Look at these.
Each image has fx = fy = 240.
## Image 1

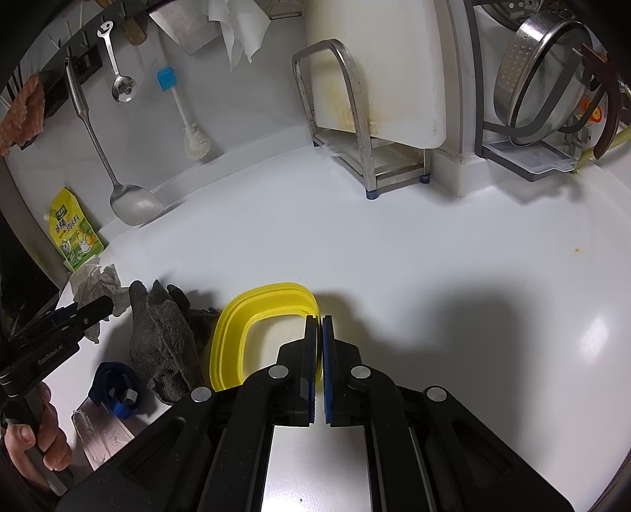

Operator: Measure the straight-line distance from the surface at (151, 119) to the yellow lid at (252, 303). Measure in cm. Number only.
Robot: 37.9
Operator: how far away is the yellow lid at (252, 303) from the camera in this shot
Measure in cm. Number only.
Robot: 15.1
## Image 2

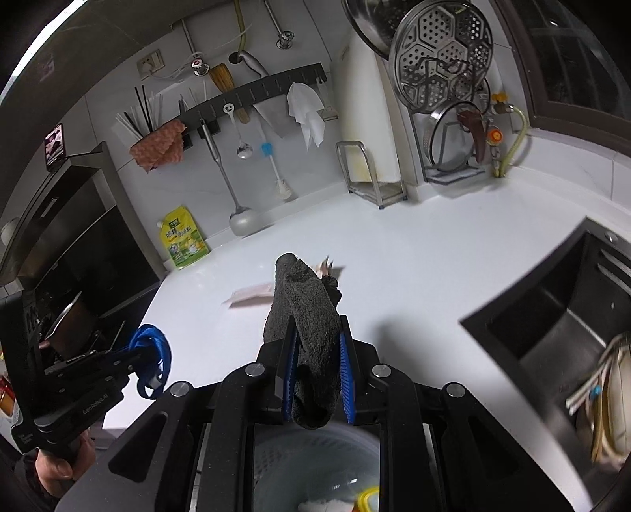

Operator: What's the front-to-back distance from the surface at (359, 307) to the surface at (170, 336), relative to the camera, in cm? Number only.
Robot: 8.4
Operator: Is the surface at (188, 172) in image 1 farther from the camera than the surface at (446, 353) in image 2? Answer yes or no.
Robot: Yes.
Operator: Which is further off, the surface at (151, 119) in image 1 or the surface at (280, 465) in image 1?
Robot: surface at (151, 119) in image 1
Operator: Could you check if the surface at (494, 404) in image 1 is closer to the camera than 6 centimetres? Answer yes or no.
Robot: No.
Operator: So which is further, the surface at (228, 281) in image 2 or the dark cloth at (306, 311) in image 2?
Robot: surface at (228, 281) in image 2
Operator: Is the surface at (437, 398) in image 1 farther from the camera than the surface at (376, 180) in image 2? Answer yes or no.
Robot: No.
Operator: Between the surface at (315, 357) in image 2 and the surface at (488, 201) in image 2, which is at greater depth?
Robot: surface at (488, 201) in image 2
